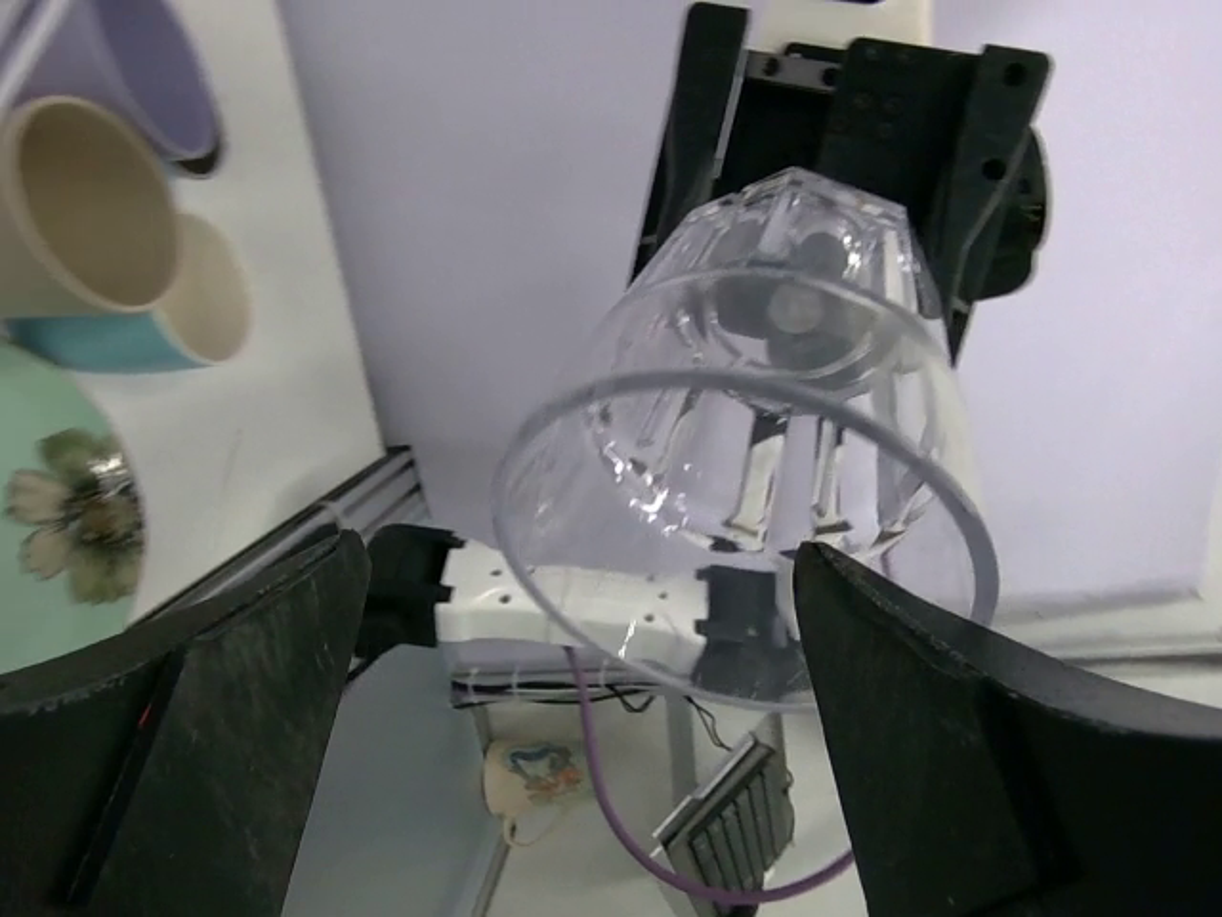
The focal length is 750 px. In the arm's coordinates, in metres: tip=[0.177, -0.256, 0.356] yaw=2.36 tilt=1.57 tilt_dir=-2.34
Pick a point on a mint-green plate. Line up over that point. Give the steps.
Mint-green plate: pixel (69, 520)
Where the gripper would land: left of the picture
Error right in the picture ≈ 0.141 m
Error up in the picture ≈ 0.153 m
Picture right, in the arm's axes = (cos(yaw), sin(yaw)) = (cos(2.36), sin(2.36)) = (-0.710, 0.704)
Picture up, in the arm's axes = (-sin(yaw), cos(yaw)) = (-0.704, -0.710)
Move = error right × picture right + error up × picture up = 0.141 × (-0.710, 0.704) + 0.153 × (-0.704, -0.710) = (-0.208, -0.009) m
New position = tip + move = (0.177, -0.256) + (-0.208, -0.009) = (-0.031, -0.265) m
Length of the move = √((-0.208)² + (-0.009)²) = 0.208 m
Lined up before moving (within 0.02 m)? 0.208 ≥ 0.02, so no
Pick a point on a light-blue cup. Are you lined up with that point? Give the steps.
Light-blue cup: pixel (197, 325)
Where the gripper would land: left of the picture
Error right in the picture ≈ 0.099 m
Error up in the picture ≈ 0.251 m
Picture right, in the arm's axes = (cos(yaw), sin(yaw)) = (cos(2.36), sin(2.36)) = (-0.710, 0.704)
Picture up, in the arm's axes = (-sin(yaw), cos(yaw)) = (-0.704, -0.710)
Move = error right × picture right + error up × picture up = 0.099 × (-0.710, 0.704) + 0.251 × (-0.704, -0.710) = (-0.247, -0.109) m
New position = tip + move = (0.177, -0.256) + (-0.247, -0.109) = (-0.070, -0.365) m
Length of the move = √((-0.247)² + (-0.109)²) = 0.270 m
Lined up (within 0.02 m)? 0.270 ≥ 0.02, so no
